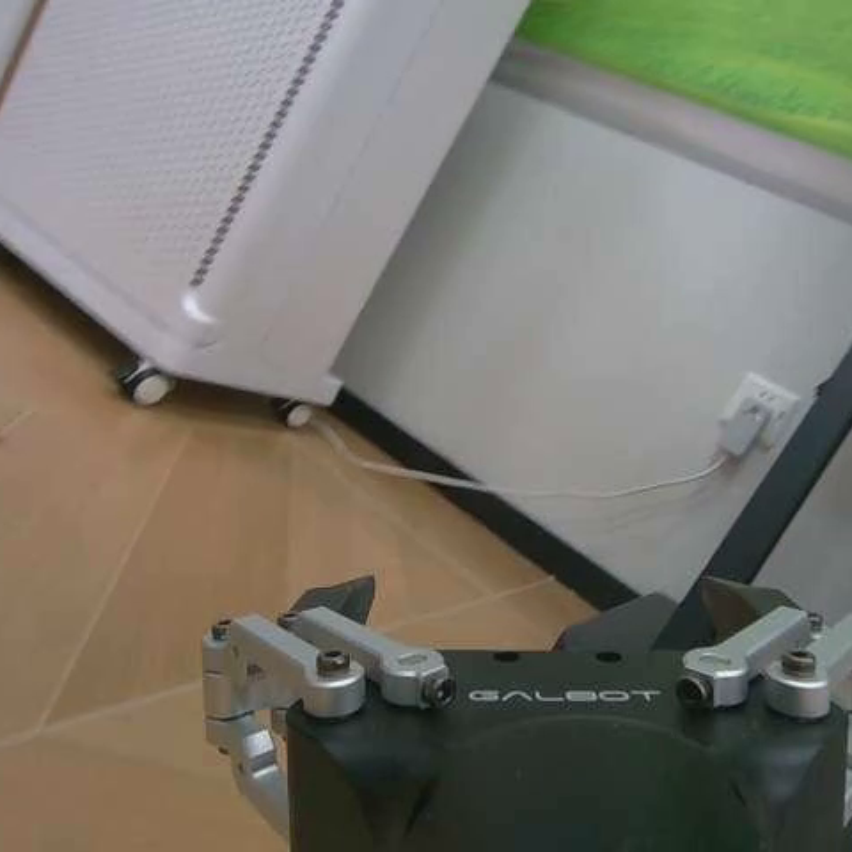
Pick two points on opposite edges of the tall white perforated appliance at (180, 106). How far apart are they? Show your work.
Actual span ≈ 59.5 cm
Edge pixels: (34, 34), (408, 218)
Span in the image = √((408 − 34)² + (218 − 34)²) = 417 px
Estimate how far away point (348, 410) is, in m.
1.309
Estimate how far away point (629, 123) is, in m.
1.147
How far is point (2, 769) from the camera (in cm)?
34.0
